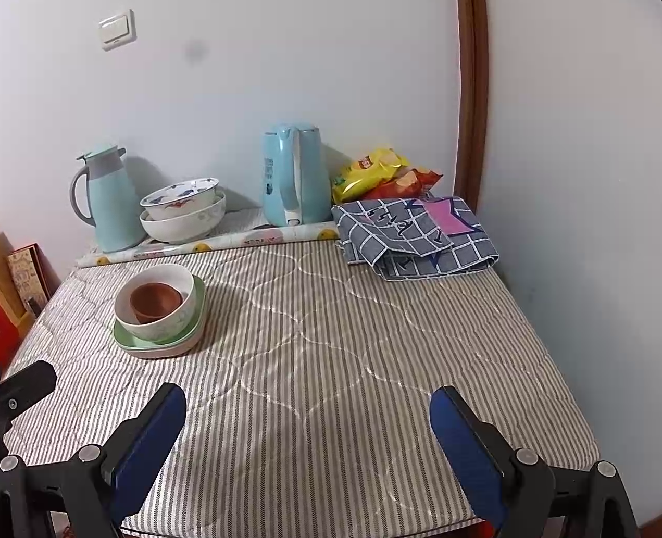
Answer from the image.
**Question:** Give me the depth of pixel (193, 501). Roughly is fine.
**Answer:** Somewhere near 23 centimetres.

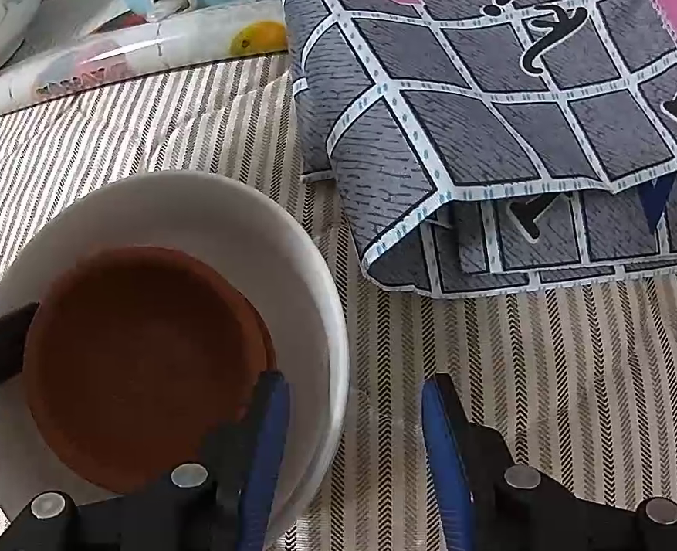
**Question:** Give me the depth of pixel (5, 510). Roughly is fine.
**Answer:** Somewhere near 10 centimetres.

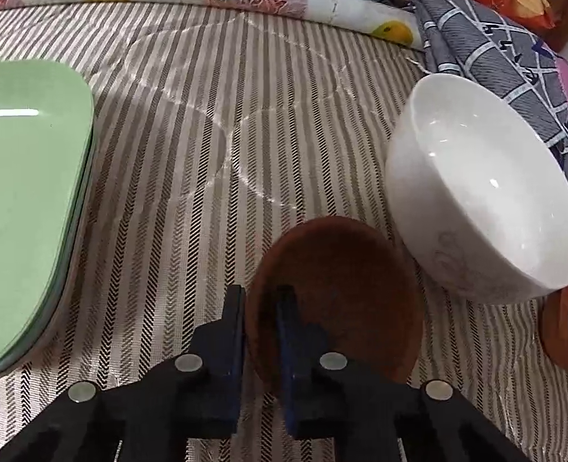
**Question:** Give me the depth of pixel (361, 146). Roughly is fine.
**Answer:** Somewhere near 19 centimetres.

